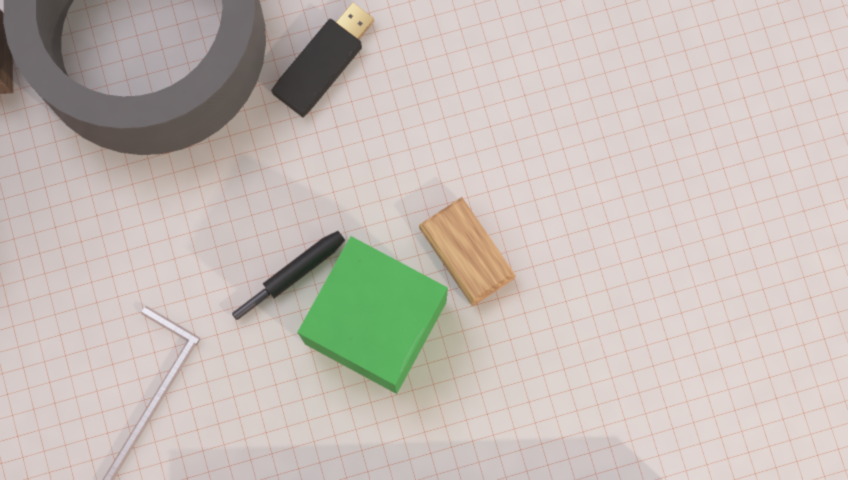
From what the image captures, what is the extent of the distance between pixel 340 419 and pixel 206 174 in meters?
0.12

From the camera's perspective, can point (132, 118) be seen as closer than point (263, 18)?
Yes

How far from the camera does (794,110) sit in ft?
2.34

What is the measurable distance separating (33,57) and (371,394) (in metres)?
0.20

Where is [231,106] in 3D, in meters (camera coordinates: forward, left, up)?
(0.698, 0.081, 0.056)

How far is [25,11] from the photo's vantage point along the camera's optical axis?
2.203ft

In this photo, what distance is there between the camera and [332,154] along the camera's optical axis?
71.0cm

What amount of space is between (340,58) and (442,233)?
0.09 metres

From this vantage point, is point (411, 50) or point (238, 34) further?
point (411, 50)

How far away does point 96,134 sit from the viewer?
684mm

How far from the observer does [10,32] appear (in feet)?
2.20

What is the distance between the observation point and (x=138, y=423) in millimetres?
687

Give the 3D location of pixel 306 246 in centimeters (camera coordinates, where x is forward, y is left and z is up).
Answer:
(70.3, 5.0, -0.3)

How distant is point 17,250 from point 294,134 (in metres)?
0.13

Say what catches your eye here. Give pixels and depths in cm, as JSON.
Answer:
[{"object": "block", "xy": [467, 251], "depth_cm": 69.0}]

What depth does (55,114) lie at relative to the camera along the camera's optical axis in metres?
0.71

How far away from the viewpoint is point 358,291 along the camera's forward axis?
65.5 cm
